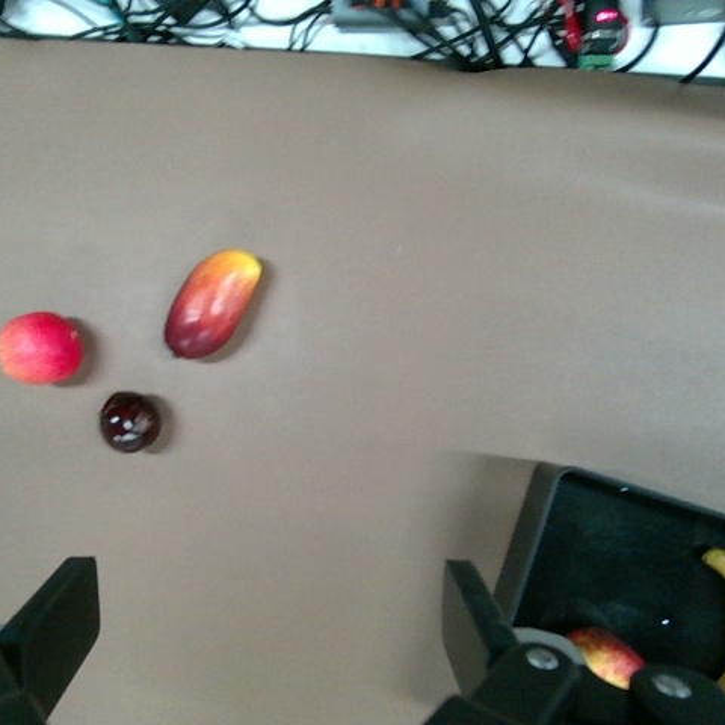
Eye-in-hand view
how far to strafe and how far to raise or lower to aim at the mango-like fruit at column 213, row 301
78 mm left, 91 mm up.
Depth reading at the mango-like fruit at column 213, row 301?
548 mm.
